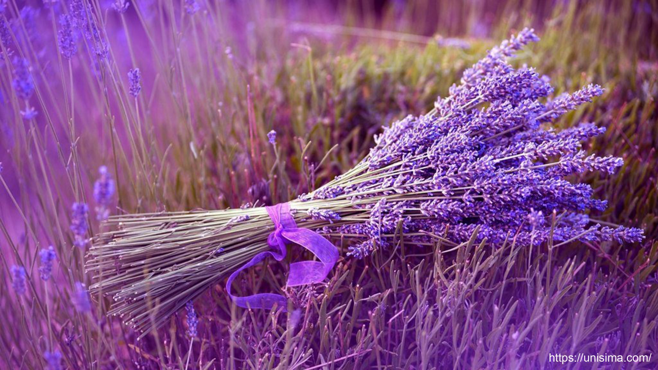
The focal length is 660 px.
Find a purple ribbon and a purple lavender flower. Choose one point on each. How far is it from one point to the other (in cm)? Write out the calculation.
Purple ribbon: pixel (279, 254), depth: about 51.6 cm
Purple lavender flower: pixel (571, 101), depth: about 50.4 cm
Difference across the image: about 25.2 cm
Depth difference = 51.6 - 50.4 = 1.2 cm
Total distance = sqrt(difference across the image^2 + depth difference^2) = sqrt(25.2^2 + 1.2^2) = 25.2 cm
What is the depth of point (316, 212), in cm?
50.1
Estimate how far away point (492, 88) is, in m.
0.508
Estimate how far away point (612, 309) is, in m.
0.489
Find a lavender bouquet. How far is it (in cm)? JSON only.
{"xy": [387, 195], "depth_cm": 51.5}
